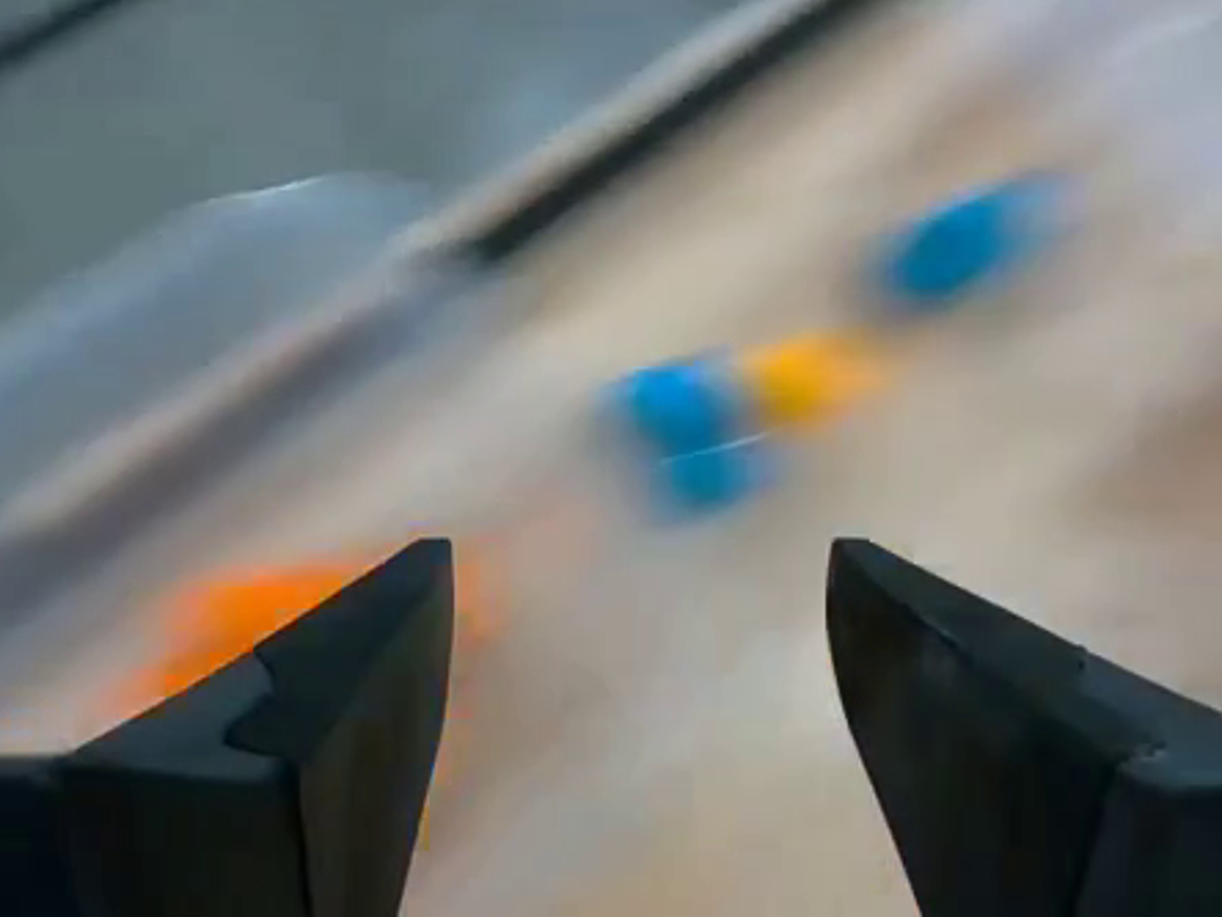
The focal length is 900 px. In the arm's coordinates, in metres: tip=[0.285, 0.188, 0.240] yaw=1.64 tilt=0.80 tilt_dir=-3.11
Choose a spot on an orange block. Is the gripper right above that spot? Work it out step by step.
Orange block: pixel (232, 615)
Spot straight below the gripper: (568, 769)
Error right in the image ≈ -0.120 m
Error up in the image ≈ 0.046 m
Image right, in the arm's axes = (cos(yaw), sin(yaw)) = (cos(1.64), sin(1.64)) = (-0.069, 0.998)
Image up, in the arm's axes = (-sin(yaw), cos(yaw)) = (-0.998, -0.069)
Move = error right * image right + error up * image up = -0.120 * (-0.069, 0.998) + 0.046 * (-0.998, -0.069) = (-0.038, -0.123) m
Goal = tip + move = (0.285, 0.188) + (-0.038, -0.123) = (0.247, 0.065) m
Length of the move = sqrt((-0.038)^2 + (-0.123)^2) = 0.129 m
Lined up (within 0.02 m)? 0.129 >= 0.02, so no
